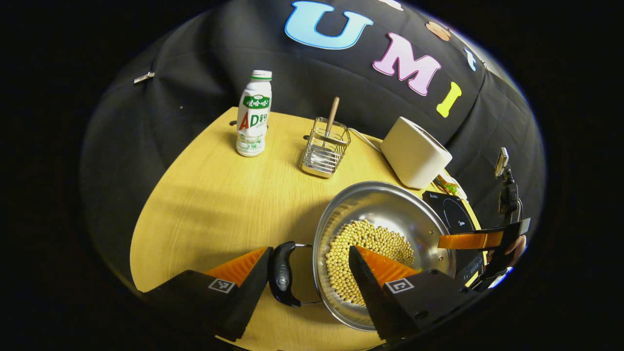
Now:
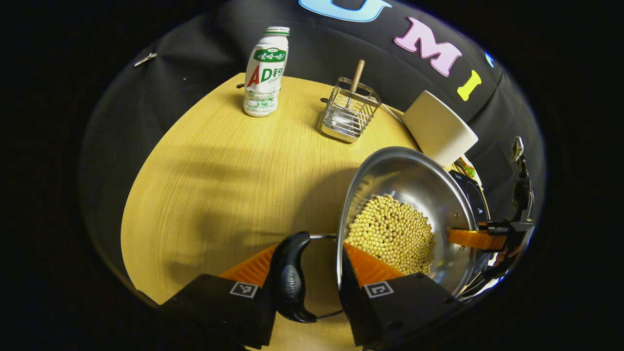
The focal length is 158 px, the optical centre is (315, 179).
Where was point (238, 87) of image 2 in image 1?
[230, 124]
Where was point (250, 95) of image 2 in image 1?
[241, 138]
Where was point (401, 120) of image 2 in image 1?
[379, 149]
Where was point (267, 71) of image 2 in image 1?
[254, 117]
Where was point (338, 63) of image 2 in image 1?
[320, 95]
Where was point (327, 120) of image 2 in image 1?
[306, 160]
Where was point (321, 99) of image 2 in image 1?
[303, 137]
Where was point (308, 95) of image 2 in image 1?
[292, 133]
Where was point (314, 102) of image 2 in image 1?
[297, 140]
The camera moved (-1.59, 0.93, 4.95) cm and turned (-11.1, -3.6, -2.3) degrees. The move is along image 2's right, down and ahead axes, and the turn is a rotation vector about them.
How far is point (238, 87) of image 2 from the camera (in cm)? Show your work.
In image 1: (230, 124)
Lens distortion: too large to triangulate
Depth by eye ≈ 29.8 cm
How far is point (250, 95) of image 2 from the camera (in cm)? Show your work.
In image 1: (241, 138)
Lens distortion: too large to triangulate
Depth by eye ≈ 20.6 cm
